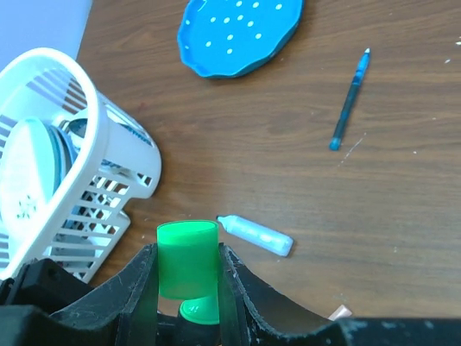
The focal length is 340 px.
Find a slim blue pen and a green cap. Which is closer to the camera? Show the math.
Slim blue pen: pixel (348, 99), depth ~ 37.4 cm
Green cap: pixel (188, 258), depth ~ 13.6 cm
Comparison: 13.6 < 37.4
Closer to the camera: green cap
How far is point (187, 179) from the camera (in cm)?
48.3
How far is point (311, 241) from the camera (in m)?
0.371
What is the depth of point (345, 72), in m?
0.389
